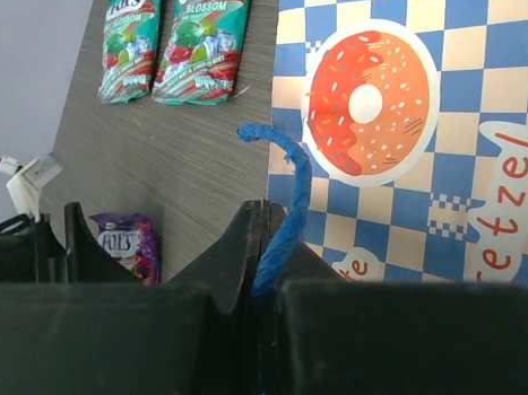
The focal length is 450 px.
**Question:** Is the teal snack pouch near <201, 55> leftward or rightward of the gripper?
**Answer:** I'd say left.

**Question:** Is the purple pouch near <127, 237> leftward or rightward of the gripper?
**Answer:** I'd say left.

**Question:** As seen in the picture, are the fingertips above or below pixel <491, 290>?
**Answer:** In the picture, the fingertips are above pixel <491, 290>.

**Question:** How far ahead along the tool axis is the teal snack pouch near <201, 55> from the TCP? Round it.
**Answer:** 30 cm or so.

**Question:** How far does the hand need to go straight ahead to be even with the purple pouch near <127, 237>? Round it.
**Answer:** Looks like 17 cm.

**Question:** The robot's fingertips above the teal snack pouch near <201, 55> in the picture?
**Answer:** No.

